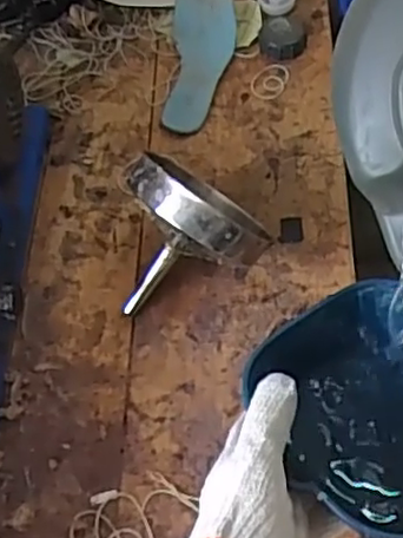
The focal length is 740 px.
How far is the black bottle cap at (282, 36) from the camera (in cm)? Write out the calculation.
Edge pixels: (259, 38), (306, 38)
Real span ≈ 6.2 cm
Span in the image = 306 - 259 = 47 px
Depth = focal length · real span / span in the image = 740 · 6.2 / 47 = 97.6 cm
